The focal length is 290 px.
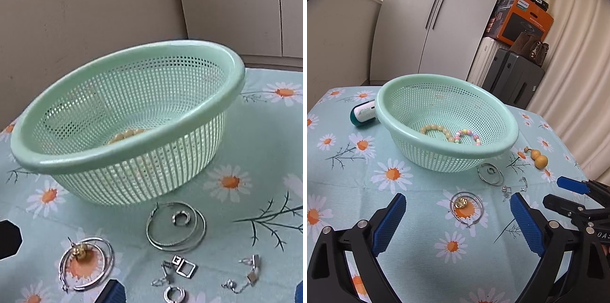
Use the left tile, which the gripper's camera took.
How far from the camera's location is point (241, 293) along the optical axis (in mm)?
154

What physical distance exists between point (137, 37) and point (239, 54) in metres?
0.56

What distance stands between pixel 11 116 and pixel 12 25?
0.27 meters

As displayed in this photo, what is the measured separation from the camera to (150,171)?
0.20 meters

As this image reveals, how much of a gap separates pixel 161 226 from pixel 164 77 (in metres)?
0.18

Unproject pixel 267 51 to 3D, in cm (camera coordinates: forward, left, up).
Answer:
(135.2, -56.0, 54.0)

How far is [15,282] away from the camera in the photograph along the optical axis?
8.34 inches

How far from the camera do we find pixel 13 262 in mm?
231

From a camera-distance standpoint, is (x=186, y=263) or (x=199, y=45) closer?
(x=186, y=263)

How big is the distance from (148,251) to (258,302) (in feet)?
0.28

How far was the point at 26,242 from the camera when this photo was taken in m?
0.24

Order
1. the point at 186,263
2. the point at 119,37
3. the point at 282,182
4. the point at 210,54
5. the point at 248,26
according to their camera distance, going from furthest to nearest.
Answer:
the point at 248,26
the point at 119,37
the point at 210,54
the point at 282,182
the point at 186,263

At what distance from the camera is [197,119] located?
0.567 feet

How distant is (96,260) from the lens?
0.21 m

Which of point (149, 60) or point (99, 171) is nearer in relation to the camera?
point (99, 171)

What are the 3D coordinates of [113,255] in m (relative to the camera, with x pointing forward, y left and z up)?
(0.206, 0.030, -0.076)

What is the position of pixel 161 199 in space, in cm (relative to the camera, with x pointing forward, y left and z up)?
(23.7, -0.8, -3.9)

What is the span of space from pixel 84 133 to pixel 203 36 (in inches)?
52.80

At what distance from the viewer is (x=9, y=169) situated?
0.37m

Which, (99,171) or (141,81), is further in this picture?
(141,81)

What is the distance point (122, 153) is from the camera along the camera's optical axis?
0.17 metres

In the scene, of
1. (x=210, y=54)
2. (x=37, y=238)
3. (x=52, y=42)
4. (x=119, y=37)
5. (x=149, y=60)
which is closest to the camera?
(x=37, y=238)

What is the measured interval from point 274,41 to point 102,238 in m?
1.40
